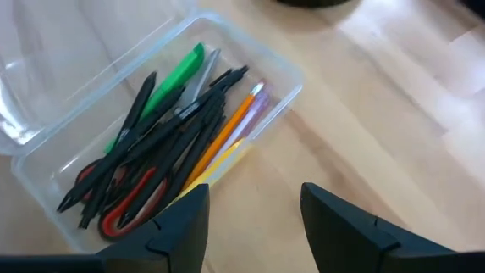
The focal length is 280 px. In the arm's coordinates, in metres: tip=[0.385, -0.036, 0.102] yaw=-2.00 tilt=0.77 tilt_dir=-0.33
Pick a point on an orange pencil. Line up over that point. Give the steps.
Orange pencil: at (229, 127)
Where the gripper would land: (261, 233)
Error right in the picture ≈ -0.024 m
Error up in the picture ≈ 0.088 m
Picture right, in the arm's axes = (cos(yaw), sin(yaw)) = (cos(-2.00), sin(-2.00)) = (-0.416, -0.909)
Picture up, in the arm's axes = (-sin(yaw), cos(yaw)) = (0.909, -0.416)
Move = error right × picture right + error up × picture up = -0.024 × (-0.416, -0.909) + 0.088 × (0.909, -0.416) = (0.090, -0.015) m
New position = tip + move = (0.385, -0.036) + (0.090, -0.015) = (0.475, -0.051) m
Length of the move = √(0.090² + (-0.015)²) = 0.091 m
Lined up before the move (within 0.02 m)? 0.091 ≥ 0.02, so no
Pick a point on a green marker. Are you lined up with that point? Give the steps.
Green marker: at (173, 75)
Where the gripper would land: (261, 233)
Error right in the picture ≈ -0.077 m
Error up in the picture ≈ 0.141 m
Picture right, in the arm's axes = (cos(yaw), sin(yaw)) = (cos(-2.00), sin(-2.00)) = (-0.416, -0.909)
Picture up, in the arm's axes = (-sin(yaw), cos(yaw)) = (0.909, -0.416)
Move = error right × picture right + error up × picture up = -0.077 × (-0.416, -0.909) + 0.141 × (0.909, -0.416) = (0.160, 0.011) m
New position = tip + move = (0.385, -0.036) + (0.160, 0.011) = (0.545, -0.025) m
Length of the move = √(0.160² + 0.011²) = 0.160 m
Lined up (within 0.02 m)? 0.160 ≥ 0.02, so no
